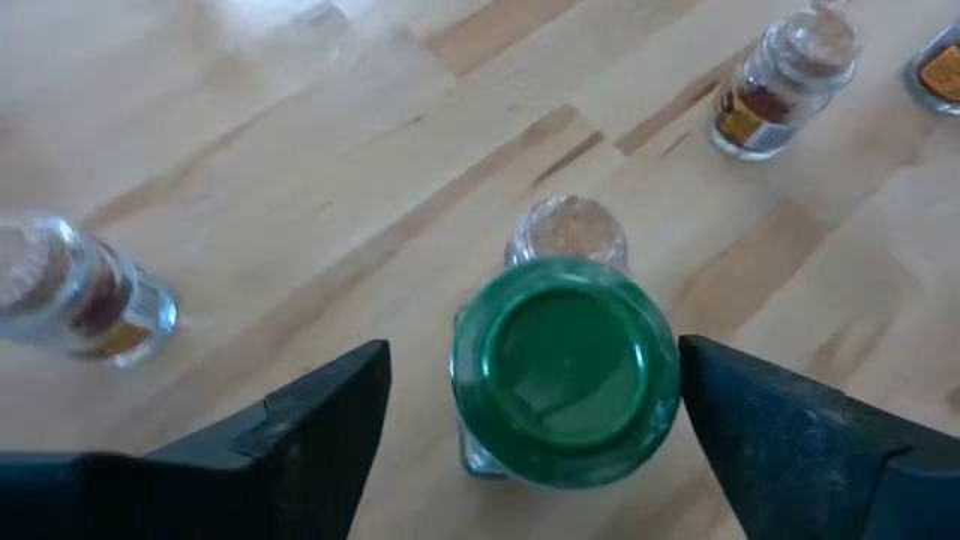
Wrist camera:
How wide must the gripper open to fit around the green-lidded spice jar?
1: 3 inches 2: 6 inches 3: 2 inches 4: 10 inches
3
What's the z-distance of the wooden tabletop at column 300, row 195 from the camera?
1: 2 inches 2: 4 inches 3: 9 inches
3
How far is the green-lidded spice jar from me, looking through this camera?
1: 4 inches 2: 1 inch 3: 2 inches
1
